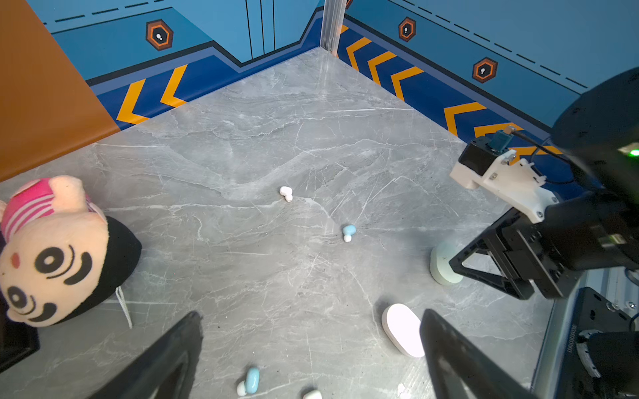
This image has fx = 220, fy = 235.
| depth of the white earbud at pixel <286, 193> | 37.6 cm |
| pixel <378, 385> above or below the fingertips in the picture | below |
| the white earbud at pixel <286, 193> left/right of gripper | left |
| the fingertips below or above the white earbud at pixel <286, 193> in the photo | below |
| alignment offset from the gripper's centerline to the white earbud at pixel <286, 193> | left: 3.8 cm, then down: 7.8 cm |
